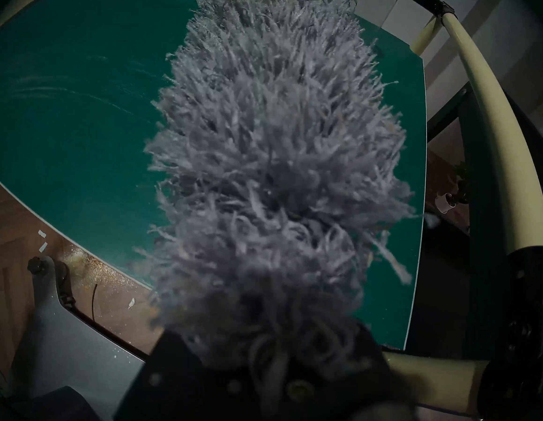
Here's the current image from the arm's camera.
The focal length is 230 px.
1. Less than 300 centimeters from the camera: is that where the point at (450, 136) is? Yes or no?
yes
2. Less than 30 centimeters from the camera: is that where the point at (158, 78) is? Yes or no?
yes
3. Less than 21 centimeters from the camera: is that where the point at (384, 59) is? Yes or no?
no
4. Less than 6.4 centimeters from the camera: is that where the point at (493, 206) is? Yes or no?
no
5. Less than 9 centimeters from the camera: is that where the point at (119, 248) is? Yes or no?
no
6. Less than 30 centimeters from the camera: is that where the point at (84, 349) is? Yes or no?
no
